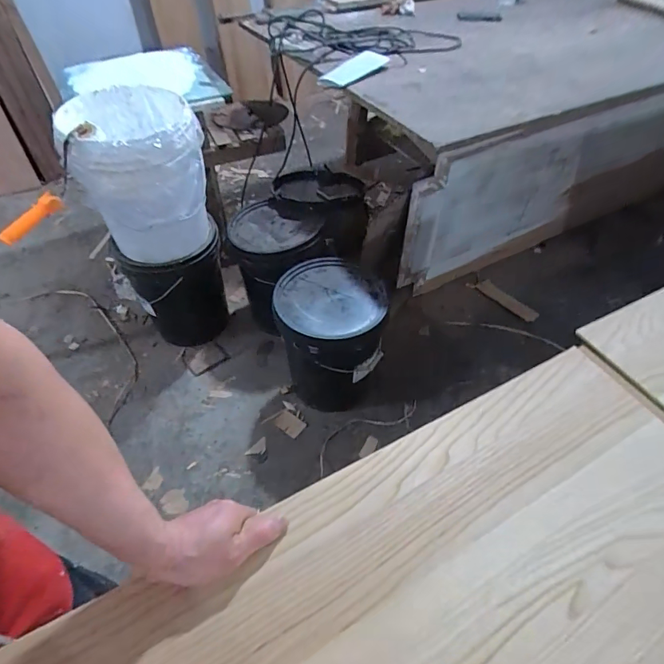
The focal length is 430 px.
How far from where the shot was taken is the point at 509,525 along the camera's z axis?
0.475 meters

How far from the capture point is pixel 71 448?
0.343 m

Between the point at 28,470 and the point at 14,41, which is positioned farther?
the point at 14,41

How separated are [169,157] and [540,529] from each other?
3.538 feet

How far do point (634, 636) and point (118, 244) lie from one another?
4.423 ft

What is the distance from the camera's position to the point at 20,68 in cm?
197.0

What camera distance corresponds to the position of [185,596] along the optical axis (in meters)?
0.433

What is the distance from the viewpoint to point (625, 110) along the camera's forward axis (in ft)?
5.110

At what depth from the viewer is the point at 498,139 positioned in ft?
4.432

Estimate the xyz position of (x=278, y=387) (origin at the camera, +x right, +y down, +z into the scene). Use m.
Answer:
(-0.182, 0.188, 1.475)

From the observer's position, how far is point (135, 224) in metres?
1.138

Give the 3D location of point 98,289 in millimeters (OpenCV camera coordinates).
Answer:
(-980, -179, 1820)

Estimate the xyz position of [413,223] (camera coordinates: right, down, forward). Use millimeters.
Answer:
(273, -363, 1452)

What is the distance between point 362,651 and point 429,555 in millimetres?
111

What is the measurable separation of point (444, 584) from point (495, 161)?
1327mm

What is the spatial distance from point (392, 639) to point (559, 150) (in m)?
1.649

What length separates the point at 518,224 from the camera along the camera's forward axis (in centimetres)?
165.5

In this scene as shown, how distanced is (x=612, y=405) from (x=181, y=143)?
1056 millimetres

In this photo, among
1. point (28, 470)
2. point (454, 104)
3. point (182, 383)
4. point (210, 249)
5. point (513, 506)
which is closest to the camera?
point (28, 470)

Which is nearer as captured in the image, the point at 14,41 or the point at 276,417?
the point at 276,417

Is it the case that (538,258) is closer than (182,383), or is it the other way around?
(182,383)

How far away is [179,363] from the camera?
5.064 feet

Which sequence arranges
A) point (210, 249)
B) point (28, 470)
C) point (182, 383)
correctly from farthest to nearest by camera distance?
point (182, 383) → point (210, 249) → point (28, 470)
